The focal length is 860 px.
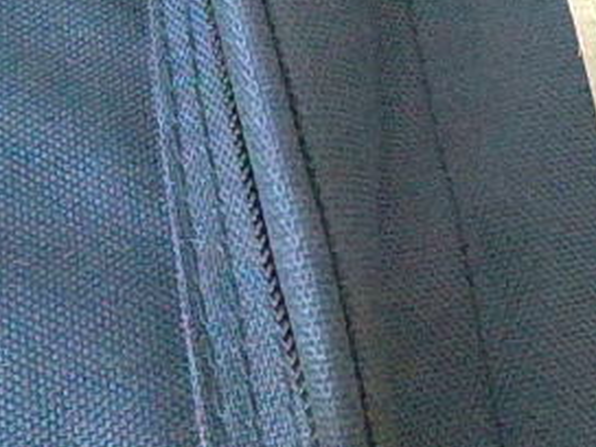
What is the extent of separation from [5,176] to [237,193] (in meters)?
0.043

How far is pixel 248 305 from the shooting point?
99 millimetres

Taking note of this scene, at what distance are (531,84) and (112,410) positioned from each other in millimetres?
79

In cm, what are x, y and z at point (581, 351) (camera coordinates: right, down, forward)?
(4.3, 1.9, 12.6)

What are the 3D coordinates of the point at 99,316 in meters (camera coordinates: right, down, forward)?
(-0.027, 0.013, 0.118)

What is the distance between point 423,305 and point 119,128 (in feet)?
0.165

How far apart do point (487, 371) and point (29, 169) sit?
0.072 meters

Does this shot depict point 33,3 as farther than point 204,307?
Yes

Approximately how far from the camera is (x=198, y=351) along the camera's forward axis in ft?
0.364

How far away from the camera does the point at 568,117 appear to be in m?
0.132

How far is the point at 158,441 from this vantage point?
0.112 metres

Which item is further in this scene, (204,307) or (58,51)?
(58,51)

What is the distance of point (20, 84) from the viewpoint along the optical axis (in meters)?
0.129

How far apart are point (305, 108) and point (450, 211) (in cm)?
4.0

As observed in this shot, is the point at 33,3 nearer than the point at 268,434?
No

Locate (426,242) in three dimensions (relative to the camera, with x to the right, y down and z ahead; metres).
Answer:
(0.019, 0.003, 0.123)

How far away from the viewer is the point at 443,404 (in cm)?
11.8

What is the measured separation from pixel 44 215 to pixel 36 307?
13 millimetres

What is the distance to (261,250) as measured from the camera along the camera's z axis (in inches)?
3.74

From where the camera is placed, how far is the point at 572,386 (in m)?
0.125

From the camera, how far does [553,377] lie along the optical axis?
0.125 meters
